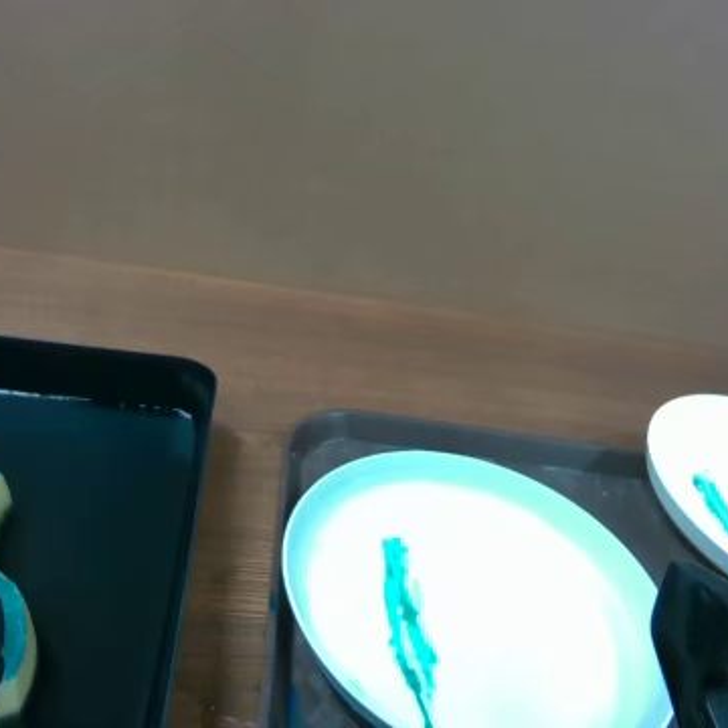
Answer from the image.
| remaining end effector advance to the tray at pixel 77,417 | 26.5 centimeters |
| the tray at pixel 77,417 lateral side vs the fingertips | Left |
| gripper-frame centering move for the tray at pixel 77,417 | Left by 14.9 centimeters and down by 12.6 centimeters |
